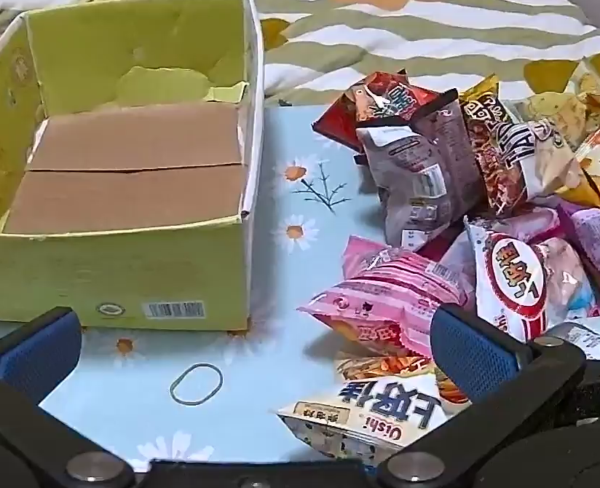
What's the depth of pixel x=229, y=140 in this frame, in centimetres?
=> 53.5 cm
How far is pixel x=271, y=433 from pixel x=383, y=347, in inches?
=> 3.8 in
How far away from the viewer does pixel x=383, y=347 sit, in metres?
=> 0.363 m
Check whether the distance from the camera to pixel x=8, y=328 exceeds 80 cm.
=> no
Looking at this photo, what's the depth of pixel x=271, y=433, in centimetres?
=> 35.8 cm
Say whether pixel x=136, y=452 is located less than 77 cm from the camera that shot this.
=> yes
